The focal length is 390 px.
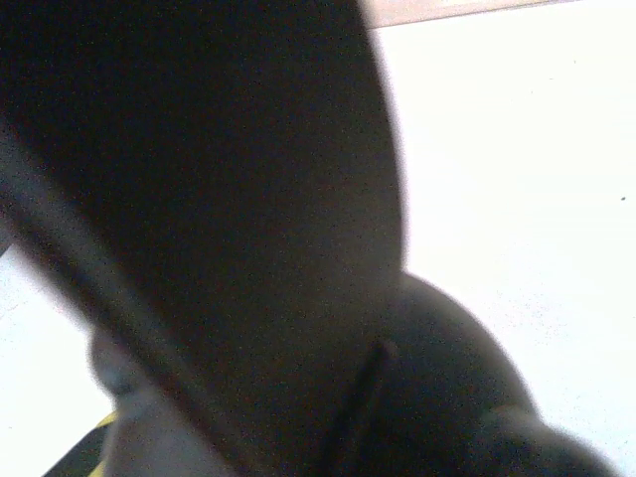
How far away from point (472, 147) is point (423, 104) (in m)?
0.066

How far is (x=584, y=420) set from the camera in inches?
8.66

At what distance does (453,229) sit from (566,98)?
156mm

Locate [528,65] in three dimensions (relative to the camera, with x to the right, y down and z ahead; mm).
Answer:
(192, -157, 350)

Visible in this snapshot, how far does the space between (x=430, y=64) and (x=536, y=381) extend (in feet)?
0.966

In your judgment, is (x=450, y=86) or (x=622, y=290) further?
(x=450, y=86)

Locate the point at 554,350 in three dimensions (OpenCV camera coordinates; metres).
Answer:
(0.147, 0.069, 0.240)

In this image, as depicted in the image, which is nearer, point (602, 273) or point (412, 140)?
point (602, 273)

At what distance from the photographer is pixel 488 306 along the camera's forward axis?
0.855 feet

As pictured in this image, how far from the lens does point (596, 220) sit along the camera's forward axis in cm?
27.1

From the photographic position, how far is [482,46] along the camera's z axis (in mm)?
373

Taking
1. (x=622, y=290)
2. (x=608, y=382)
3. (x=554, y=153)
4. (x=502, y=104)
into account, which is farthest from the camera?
(x=502, y=104)

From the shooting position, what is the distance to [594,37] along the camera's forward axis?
347mm

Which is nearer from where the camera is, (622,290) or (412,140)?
(622,290)

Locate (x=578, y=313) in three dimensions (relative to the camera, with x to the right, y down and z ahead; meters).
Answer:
(0.167, 0.048, 0.246)

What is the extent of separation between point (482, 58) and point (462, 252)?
0.206 metres

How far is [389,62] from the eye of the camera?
0.392 m

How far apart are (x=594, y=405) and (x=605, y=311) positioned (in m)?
0.059

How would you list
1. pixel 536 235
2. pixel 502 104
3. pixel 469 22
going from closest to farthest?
pixel 536 235 → pixel 502 104 → pixel 469 22

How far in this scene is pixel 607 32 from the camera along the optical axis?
346mm

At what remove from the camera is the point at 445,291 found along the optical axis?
0.895 ft

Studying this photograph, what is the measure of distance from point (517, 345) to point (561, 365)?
0.026 metres

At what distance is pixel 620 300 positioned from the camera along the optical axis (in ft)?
0.800
